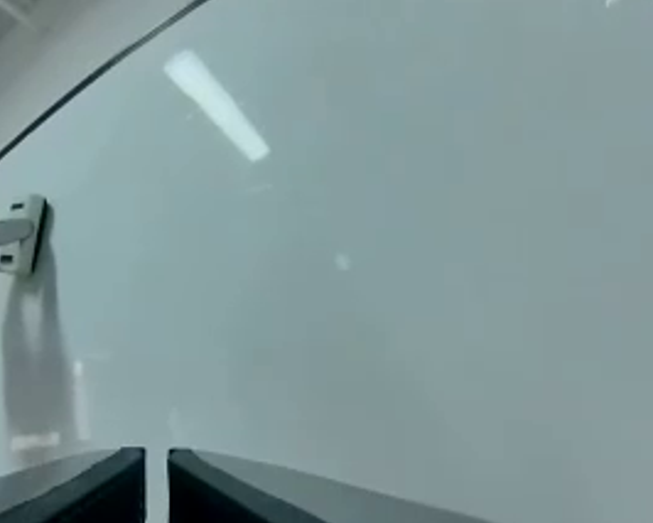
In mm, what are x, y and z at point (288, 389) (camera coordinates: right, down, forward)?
(-24, 94, 271)

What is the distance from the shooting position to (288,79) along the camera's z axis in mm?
331

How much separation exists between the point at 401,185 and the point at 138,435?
0.304 meters

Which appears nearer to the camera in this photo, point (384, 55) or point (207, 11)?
point (384, 55)

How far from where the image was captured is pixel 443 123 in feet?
0.951

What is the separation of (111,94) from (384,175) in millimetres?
360

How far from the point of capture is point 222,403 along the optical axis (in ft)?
0.912

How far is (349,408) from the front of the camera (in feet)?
0.849

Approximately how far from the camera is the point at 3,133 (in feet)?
3.564

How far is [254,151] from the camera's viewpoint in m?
0.324

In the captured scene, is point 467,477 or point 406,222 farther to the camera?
point 406,222

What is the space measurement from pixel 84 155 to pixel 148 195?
0.468ft

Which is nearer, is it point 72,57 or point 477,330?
point 477,330

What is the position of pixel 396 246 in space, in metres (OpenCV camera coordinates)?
(0.050, -0.010, 0.278)

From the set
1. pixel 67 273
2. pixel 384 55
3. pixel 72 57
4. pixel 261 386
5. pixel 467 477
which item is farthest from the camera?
pixel 72 57

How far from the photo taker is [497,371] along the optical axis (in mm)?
246

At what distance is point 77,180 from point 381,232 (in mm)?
362

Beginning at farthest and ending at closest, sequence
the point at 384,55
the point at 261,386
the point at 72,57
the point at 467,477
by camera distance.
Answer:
the point at 72,57
the point at 384,55
the point at 261,386
the point at 467,477

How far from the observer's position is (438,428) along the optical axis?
24.5 cm

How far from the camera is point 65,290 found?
13.64 inches

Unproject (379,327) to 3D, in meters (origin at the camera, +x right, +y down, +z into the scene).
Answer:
(0.037, 0.045, 0.268)

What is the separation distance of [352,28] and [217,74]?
0.142 metres

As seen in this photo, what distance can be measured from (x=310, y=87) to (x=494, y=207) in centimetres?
18.0
